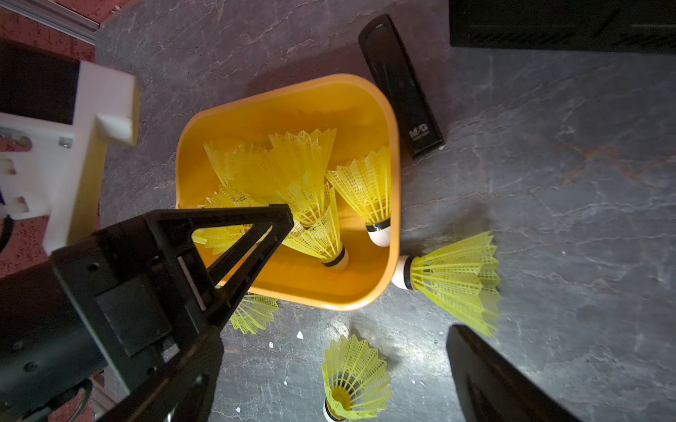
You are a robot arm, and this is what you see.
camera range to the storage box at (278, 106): 8.4 inches
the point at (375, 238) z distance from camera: 8.1 inches
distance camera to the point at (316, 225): 7.1 inches
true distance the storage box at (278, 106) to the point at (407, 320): 8.6 inches
